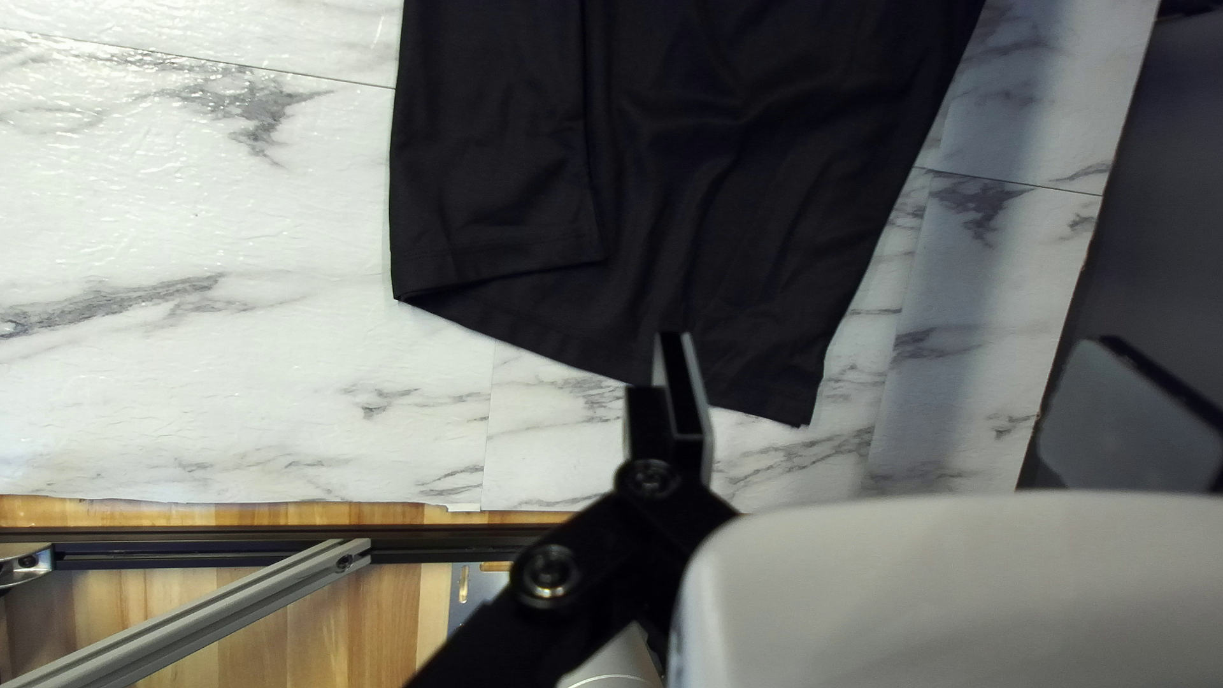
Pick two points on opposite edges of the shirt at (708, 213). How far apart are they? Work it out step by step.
Real span ≈ 34.8 cm
Endpoints: (390, 213), (890, 213)
Span in pixels = 890 - 390 = 500 px
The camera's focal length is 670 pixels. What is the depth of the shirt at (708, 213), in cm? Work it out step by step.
Distance = focal length * real span / span in pixels = 670 * 34.8 / 500 = 46.6 cm
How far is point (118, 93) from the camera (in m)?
0.372
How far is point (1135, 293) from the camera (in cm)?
52.6
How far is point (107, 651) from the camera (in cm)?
33.4
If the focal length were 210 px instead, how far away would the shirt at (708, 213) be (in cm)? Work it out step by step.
Distance = focal length * real span / span in pixels = 210 * 34.8 / 500 = 14.6 cm
